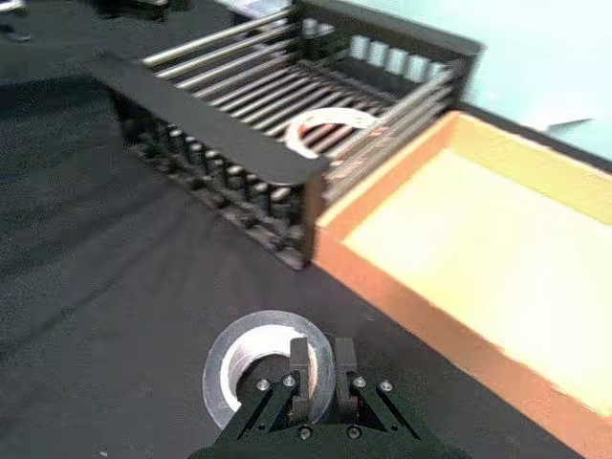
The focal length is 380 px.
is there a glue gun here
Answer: nope
Does this frame include the silver tape?
Answer: yep
How far is the surface at (x=138, y=35) from where the picture was taken in cm? Answer in a sentence.
Answer: In this image, the depth of the surface at (x=138, y=35) is roughly 53.7cm.
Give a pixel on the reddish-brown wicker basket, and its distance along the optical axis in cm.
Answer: The camera can't see the reddish-brown wicker basket from here.
